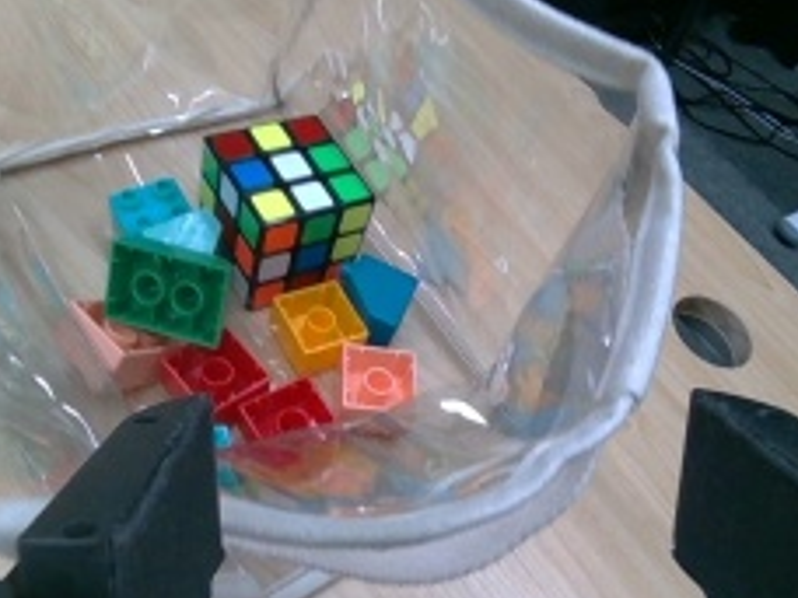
**Question:** Not the length, the width: how wide is the colour cube puzzle located at [285, 190] (mm)? No need to be exact. Answer in JSON.
**Answer:** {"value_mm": 62}

**Question:** Estimate depth: the colour cube puzzle located at [285, 190]. (in mm) No need to be exact. Answer in JSON.
**Answer:** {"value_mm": 315}

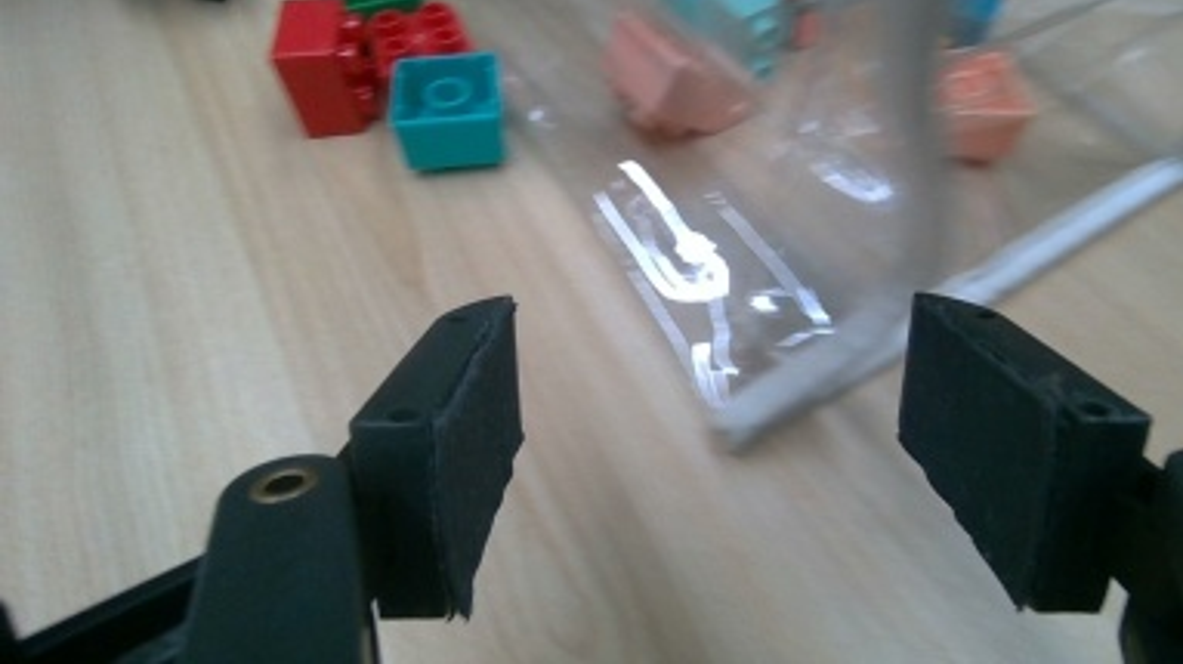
**Question:** Not the length, the width: how wide is the teal building block located at [449, 109] (mm)? No need to be exact. Answer in JSON.
**Answer:** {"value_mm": 33}

**Question:** Estimate depth: the teal building block located at [449, 109]. (in mm) No need to be exact. Answer in JSON.
**Answer:** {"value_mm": 204}

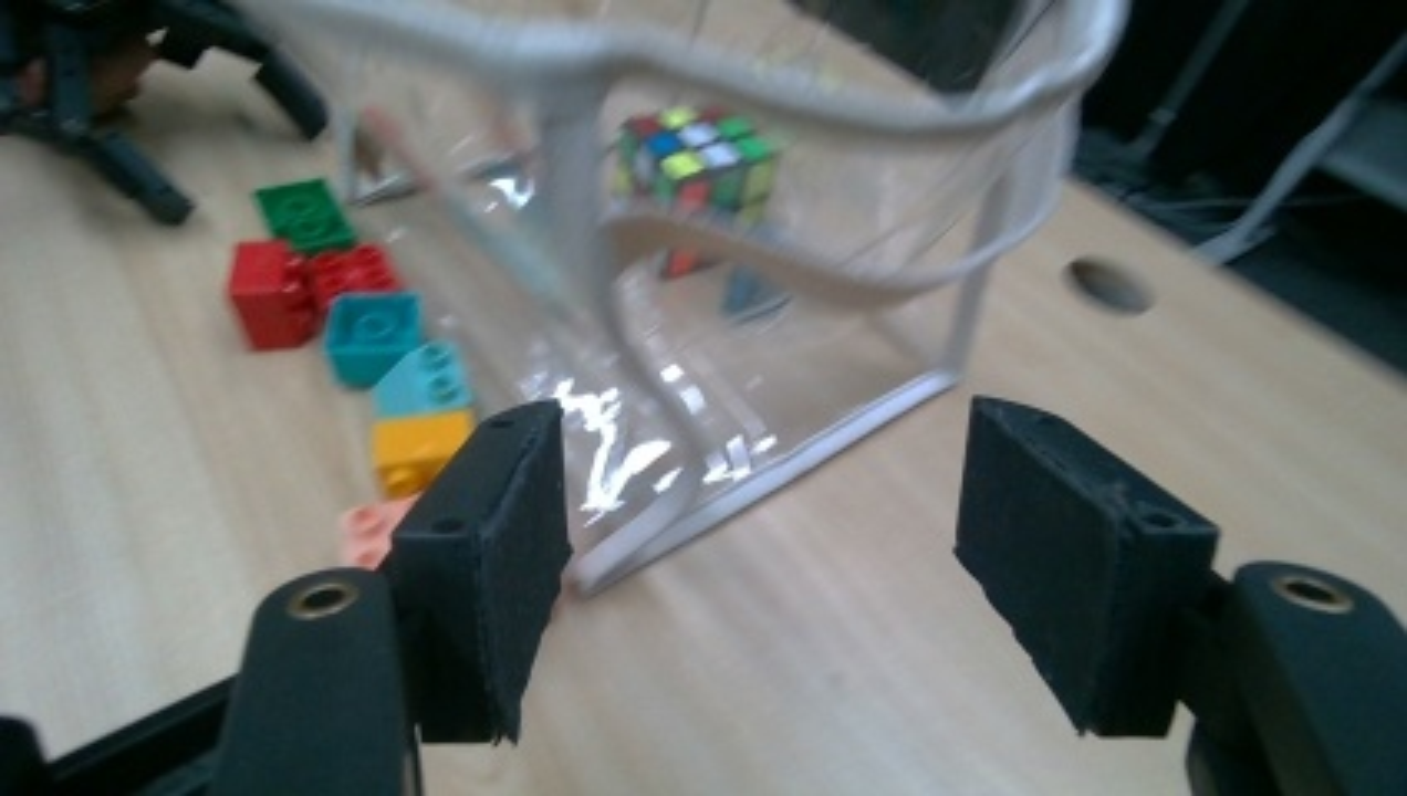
**Question:** Not the length, the width: how wide is the blue block located at [373, 336] (mm)? No need to be exact. Answer in JSON.
**Answer:** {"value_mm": 36}

**Question:** Estimate depth: the blue block located at [373, 336]. (in mm) No need to be exact. Answer in JSON.
**Answer:** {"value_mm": 276}

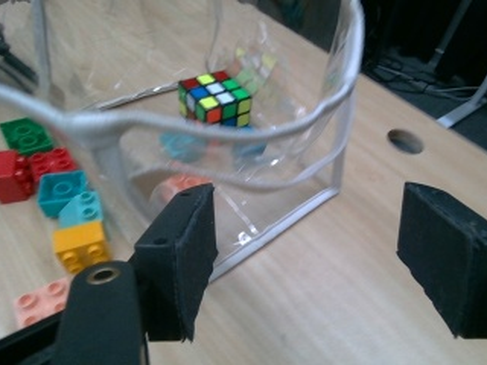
**Question:** Not the length, the width: how wide is the colourful puzzle cube located at [213, 98] (mm)? No need to be exact. Answer in JSON.
**Answer:** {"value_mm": 72}

**Question:** Estimate depth: the colourful puzzle cube located at [213, 98]. (in mm) No need to be exact. Answer in JSON.
**Answer:** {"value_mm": 328}

